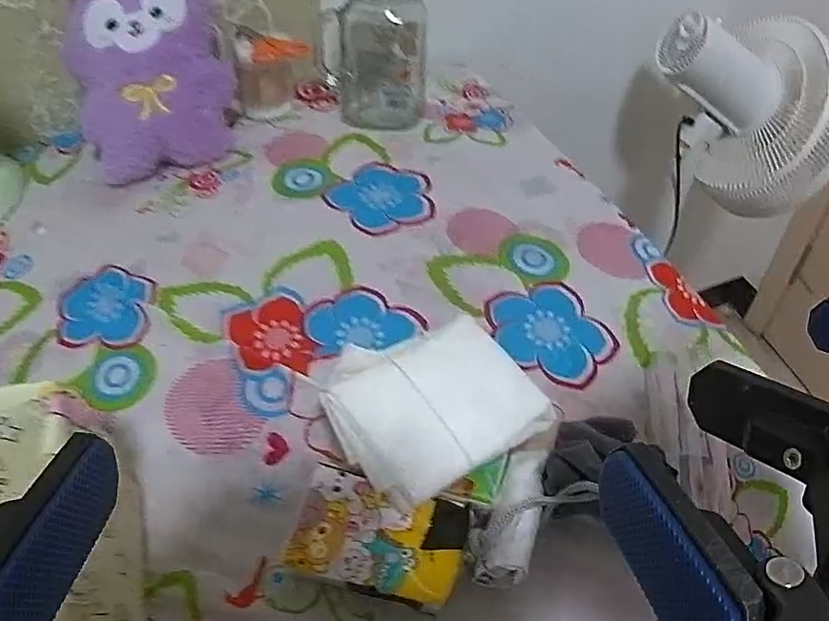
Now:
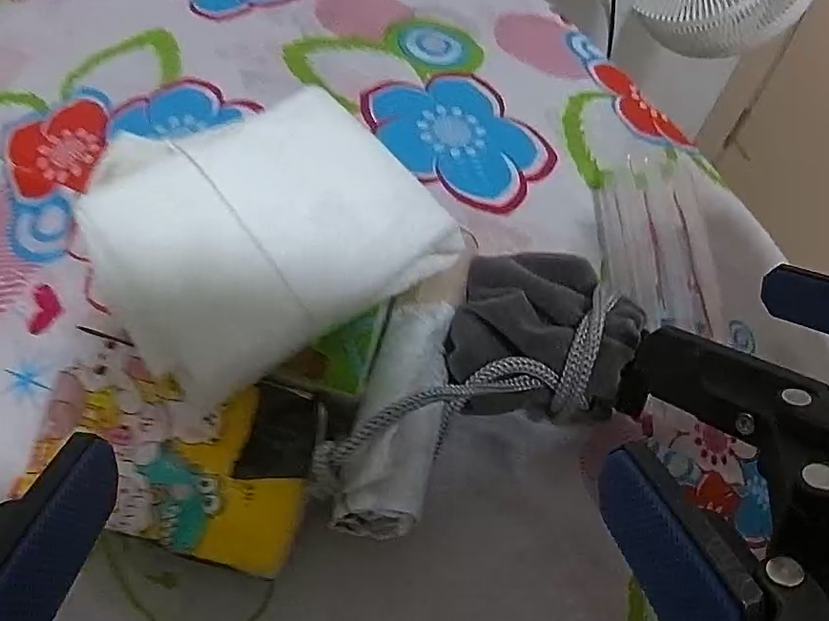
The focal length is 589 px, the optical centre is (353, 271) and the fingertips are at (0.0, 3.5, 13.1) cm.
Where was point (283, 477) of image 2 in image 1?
[451, 549]
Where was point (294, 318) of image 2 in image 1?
[461, 460]
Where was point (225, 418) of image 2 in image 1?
[414, 517]
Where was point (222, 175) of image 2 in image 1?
[416, 376]
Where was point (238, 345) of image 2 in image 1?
[430, 476]
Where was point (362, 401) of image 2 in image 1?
[494, 507]
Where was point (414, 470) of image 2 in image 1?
[524, 546]
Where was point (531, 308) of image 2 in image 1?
[595, 453]
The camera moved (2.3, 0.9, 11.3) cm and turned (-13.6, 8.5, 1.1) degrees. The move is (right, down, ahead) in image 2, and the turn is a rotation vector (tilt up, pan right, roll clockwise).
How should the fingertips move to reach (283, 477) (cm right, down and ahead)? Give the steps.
Match in image 1: (451, 549)
Lens distortion: too large to triangulate
Depth by eye ≈ 13.5 cm
Right of the camera ≈ -1.7 cm
Down from the camera ≈ 5.0 cm
From the fingertips = (right, down, depth) − fingertips = (-1.7, 5.0, 13.5) − (0.0, 3.5, 13.1) = (-1.7, 1.5, 0.4) cm
Would the fingertips close on that exact spot? maybe
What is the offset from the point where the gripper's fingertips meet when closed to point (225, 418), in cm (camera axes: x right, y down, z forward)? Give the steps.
Match in image 1: (414, 517)
Lens distortion: too large to triangulate
Depth by eye ≈ 14.4 cm
Right of the camera ≈ -3.3 cm
Down from the camera ≈ 3.7 cm
From the fingertips = (right, down, depth) − fingertips = (-3.3, 3.7, 14.4) − (0.0, 3.5, 13.1) = (-3.3, 0.2, 1.3) cm
Would the fingertips close on that exact spot? maybe
